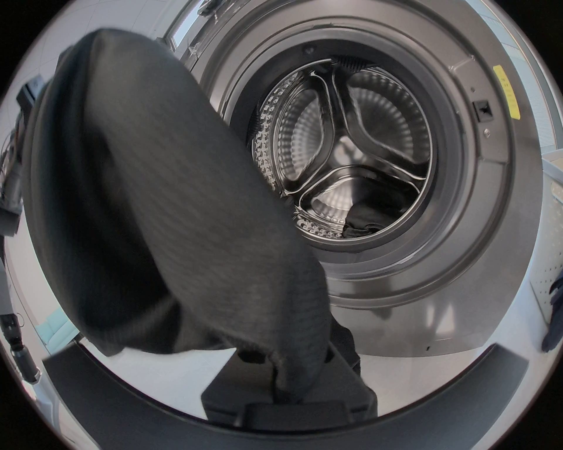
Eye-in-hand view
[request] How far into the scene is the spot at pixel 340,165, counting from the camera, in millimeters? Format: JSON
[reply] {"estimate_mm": 403}
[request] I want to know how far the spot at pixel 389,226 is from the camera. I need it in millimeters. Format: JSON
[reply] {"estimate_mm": 213}
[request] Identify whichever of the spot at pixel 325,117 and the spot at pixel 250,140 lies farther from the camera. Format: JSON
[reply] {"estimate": "spot at pixel 325,117"}
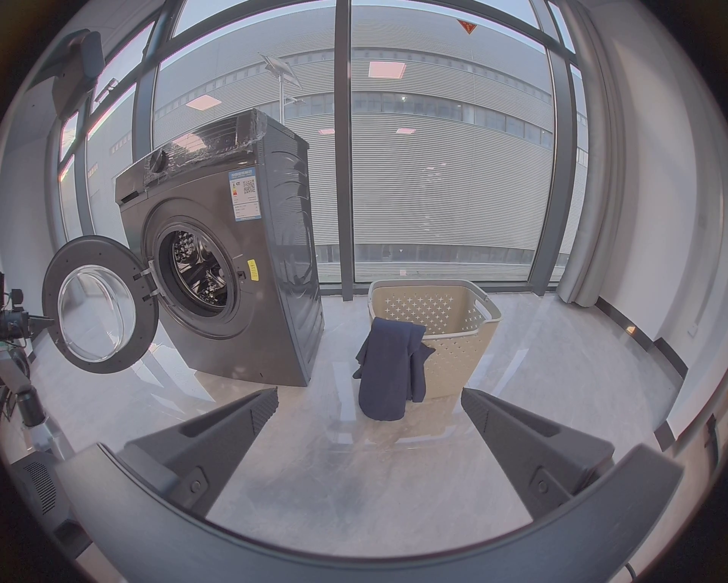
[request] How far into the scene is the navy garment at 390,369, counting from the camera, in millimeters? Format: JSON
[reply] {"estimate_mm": 457}
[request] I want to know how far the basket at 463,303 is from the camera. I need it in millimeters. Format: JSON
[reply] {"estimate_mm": 692}
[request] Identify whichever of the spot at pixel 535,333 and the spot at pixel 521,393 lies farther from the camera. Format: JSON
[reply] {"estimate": "spot at pixel 535,333"}
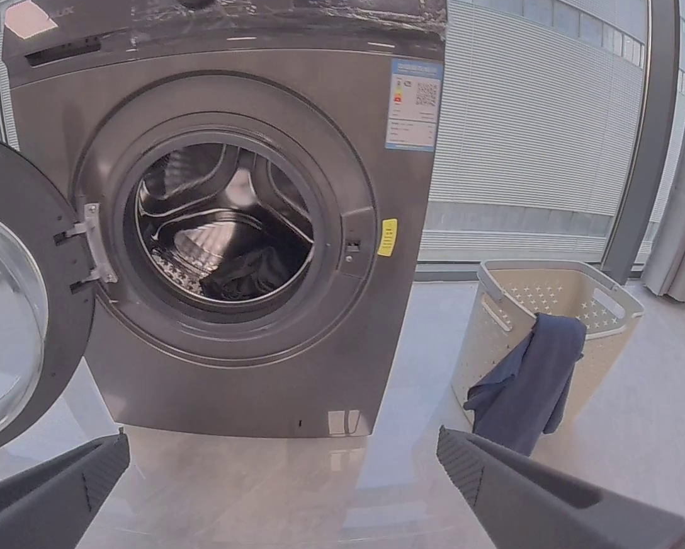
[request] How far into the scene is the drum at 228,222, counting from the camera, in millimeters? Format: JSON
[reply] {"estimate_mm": 677}
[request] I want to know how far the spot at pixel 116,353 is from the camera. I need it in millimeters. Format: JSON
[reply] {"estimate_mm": 494}
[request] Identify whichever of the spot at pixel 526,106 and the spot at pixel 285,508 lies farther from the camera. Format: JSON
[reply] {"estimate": "spot at pixel 526,106"}
